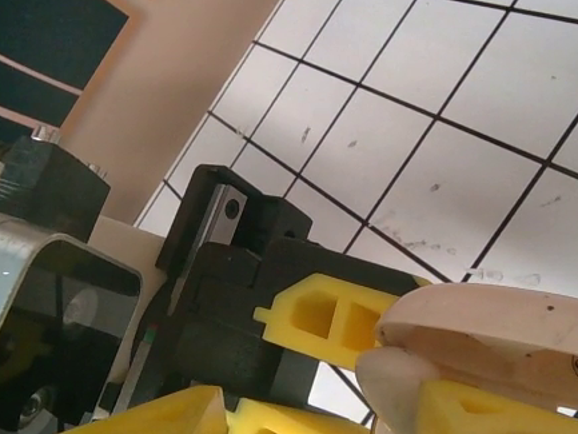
> which is nearer, pixel [550, 351] or pixel [202, 262]
Going with pixel [550, 351].
> Pixel [351, 199] is how far from the camera? Answer in centimeters.
It's about 43.8 cm away.
> Which lies at the greater depth: pixel [146, 70] or pixel [321, 19]?
Pixel [146, 70] is more distant.
